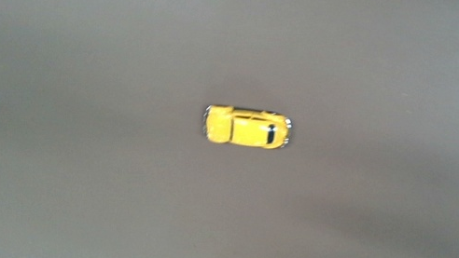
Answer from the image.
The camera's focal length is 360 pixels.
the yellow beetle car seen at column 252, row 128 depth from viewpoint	44.5 centimetres
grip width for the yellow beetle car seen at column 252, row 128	4.7 centimetres
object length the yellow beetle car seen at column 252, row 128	11.2 centimetres
